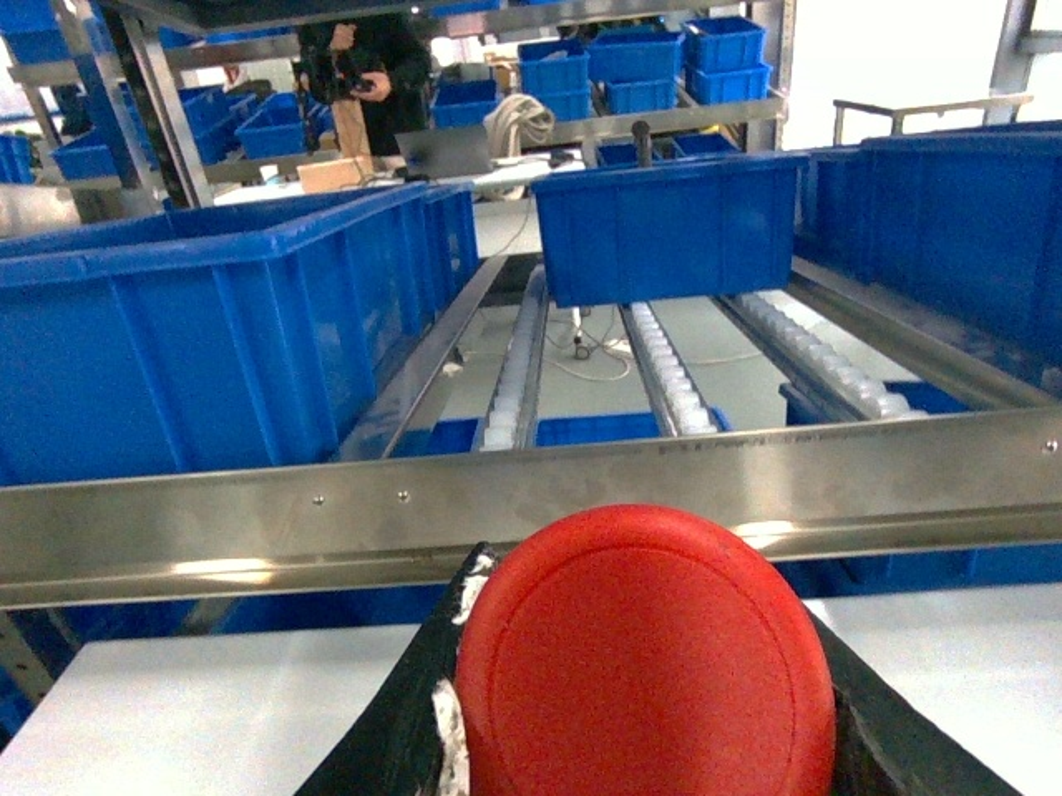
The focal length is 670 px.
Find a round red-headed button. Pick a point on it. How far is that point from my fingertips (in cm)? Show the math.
Where the fingertips would meet: at (603, 570), depth ≈ 10.0 cm
Round red-headed button: at (646, 655), depth ≈ 6.7 cm
Ahead = object depth − fingertip depth = 6.7 − 10.0 = -3.3 cm
Right of the fingertips ≈ 0.1 cm
Down from the fingertips ≈ 0.1 cm
Distance = √(ahead² + right² + down²) = √((-3.3)² + 0.1² + 0.1²) = 3.3 cm
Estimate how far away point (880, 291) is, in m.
0.749
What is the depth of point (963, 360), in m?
0.534
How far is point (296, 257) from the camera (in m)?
0.425
